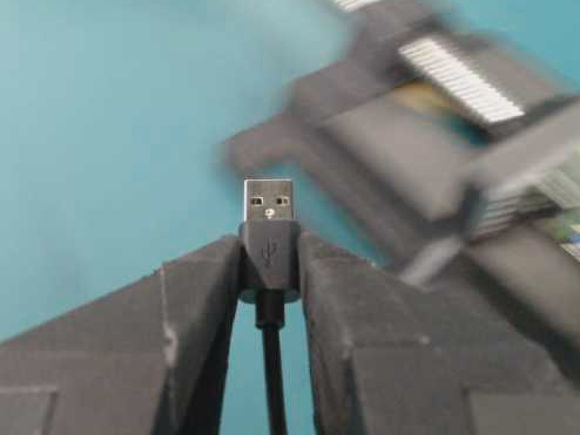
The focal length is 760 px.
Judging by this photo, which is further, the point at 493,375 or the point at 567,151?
the point at 567,151

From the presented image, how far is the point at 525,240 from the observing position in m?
0.26

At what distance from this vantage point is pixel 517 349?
8.4 cm

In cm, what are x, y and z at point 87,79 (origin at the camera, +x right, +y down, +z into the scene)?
(-9.2, -6.3, 34.5)

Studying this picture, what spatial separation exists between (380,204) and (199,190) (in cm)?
7.4

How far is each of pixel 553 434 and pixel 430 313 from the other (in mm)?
28

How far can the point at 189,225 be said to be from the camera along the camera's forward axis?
0.29 m

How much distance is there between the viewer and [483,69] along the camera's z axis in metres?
0.33

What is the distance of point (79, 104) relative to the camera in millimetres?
332

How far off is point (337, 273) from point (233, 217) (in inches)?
7.38

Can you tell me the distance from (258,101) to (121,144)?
0.07m

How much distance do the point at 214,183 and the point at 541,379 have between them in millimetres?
240

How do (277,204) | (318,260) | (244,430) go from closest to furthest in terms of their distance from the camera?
1. (318,260)
2. (277,204)
3. (244,430)

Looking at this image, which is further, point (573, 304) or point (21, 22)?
point (21, 22)

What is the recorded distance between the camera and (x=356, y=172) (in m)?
0.29

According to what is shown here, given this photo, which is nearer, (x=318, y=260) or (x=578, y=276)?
(x=318, y=260)

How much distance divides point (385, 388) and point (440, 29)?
294mm

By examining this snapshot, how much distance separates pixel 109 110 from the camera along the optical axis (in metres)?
0.33

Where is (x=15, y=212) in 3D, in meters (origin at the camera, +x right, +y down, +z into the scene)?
(-0.103, -0.002, 0.285)

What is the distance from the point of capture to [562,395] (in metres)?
0.07

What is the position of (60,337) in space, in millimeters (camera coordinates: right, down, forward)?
(-26, 14, 85)

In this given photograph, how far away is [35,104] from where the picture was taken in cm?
32.9

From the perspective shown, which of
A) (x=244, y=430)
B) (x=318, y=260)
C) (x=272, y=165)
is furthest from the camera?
(x=272, y=165)
